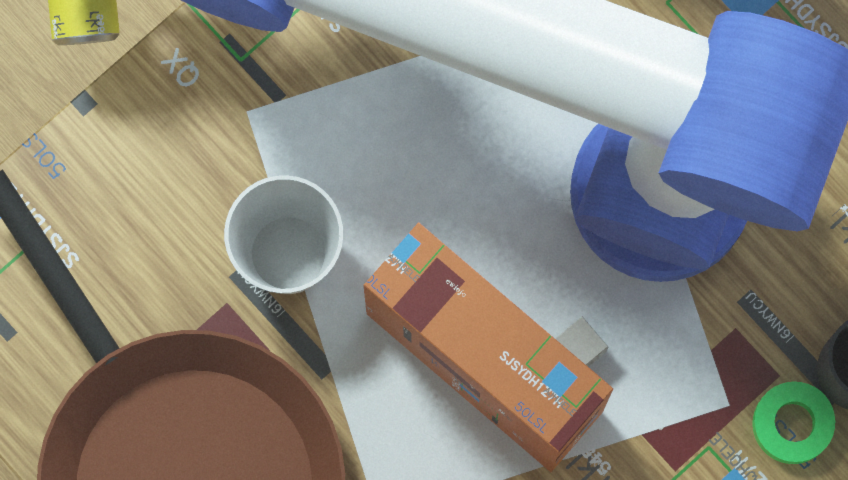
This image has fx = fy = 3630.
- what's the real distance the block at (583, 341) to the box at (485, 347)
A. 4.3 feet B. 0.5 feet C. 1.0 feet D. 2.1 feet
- B
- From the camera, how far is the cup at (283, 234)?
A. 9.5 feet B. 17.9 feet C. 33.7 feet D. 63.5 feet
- A
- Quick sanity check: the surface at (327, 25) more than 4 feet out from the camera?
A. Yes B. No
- A
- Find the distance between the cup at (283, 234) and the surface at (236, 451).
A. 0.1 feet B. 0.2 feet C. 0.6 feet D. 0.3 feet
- C
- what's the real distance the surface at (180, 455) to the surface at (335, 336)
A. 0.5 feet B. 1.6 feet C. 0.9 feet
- A
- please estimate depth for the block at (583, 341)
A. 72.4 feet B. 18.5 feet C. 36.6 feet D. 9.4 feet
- D
